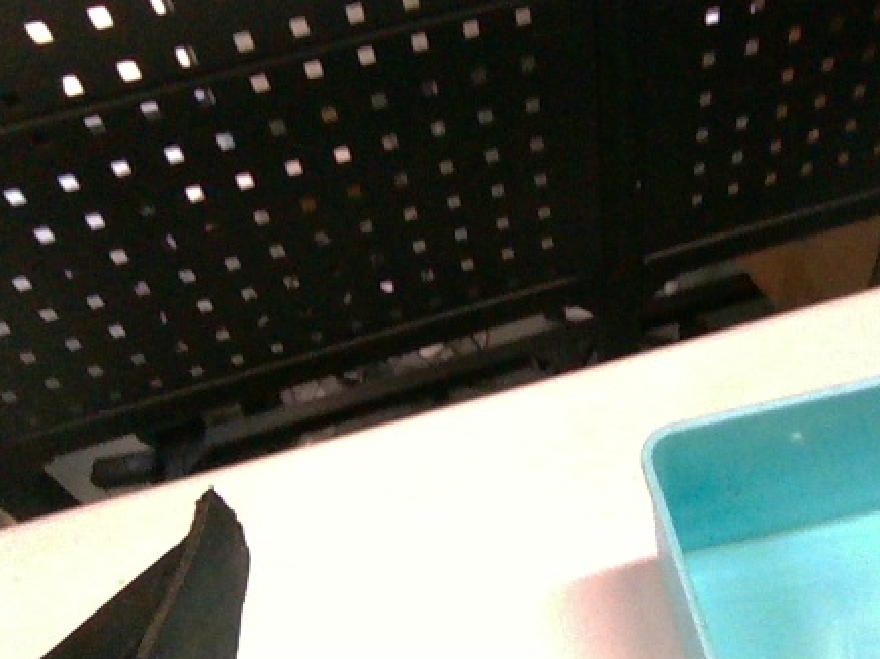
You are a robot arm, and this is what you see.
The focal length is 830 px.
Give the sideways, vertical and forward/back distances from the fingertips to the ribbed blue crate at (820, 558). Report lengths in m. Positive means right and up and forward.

[0.126, -0.193, 0.193]

